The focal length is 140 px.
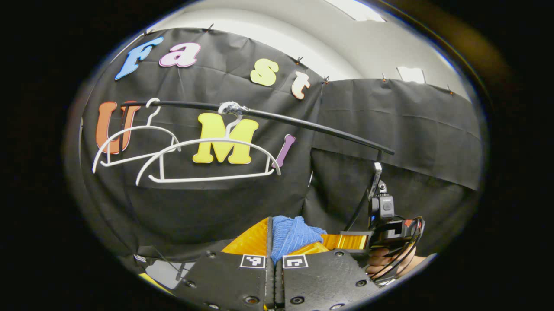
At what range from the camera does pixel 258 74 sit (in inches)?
26.20

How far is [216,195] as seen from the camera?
0.692 meters

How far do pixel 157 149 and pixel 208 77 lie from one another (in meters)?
0.473

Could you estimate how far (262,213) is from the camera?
3.041 ft

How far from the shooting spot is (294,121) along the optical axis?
0.260 metres

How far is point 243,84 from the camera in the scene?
0.647 metres

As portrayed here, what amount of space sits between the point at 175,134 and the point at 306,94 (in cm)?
84.9

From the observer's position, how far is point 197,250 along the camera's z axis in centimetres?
67.6

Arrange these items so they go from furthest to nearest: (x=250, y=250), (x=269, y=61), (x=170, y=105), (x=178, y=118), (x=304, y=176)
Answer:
(x=304, y=176) > (x=269, y=61) > (x=178, y=118) > (x=170, y=105) > (x=250, y=250)

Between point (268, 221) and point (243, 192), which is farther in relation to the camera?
point (243, 192)

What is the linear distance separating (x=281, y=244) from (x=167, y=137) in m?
0.675

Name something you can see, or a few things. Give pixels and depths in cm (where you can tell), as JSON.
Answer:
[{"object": "blue knitted garment", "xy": [291, 234], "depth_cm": 9.1}, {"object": "black rail", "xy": [303, 122]}]

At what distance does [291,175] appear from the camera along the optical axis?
943 mm

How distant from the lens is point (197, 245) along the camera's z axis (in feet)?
2.239

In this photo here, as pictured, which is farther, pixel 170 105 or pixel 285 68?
pixel 285 68

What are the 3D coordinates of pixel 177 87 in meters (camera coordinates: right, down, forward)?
(-0.482, -0.392, 0.455)

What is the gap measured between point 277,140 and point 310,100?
15.83 inches

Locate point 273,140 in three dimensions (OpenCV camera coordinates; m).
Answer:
(-0.020, -0.120, 0.818)
